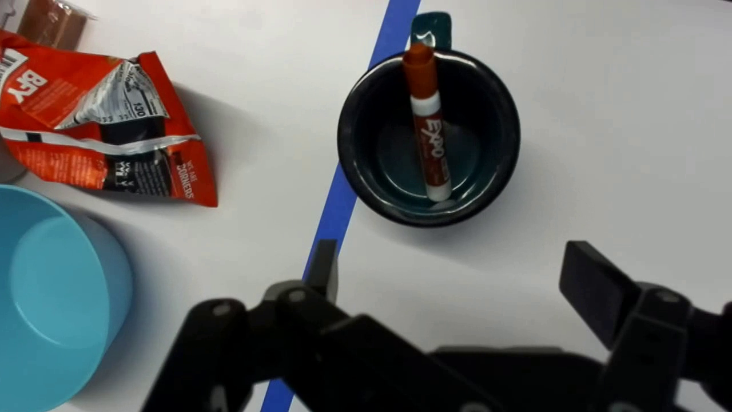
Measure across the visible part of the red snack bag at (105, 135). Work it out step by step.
Physical size ≈ 10.0 cm
Edges: (98, 189), (117, 57)
Size in pixels = sqrt((117 - 98)^2 + (189 - 57)^2) = 133 px
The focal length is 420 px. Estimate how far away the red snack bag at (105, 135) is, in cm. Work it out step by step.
Distance = focal length * physical size / size in pixels = 420 * 10.0 / 133 = 31.6 cm
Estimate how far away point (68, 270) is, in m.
0.375
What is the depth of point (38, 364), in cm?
36.1
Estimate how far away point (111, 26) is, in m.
0.363
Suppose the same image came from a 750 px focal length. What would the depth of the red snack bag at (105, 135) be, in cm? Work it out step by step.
Distance = focal length * physical size / size in pixels = 750 * 10.0 / 133 = 56.4 cm
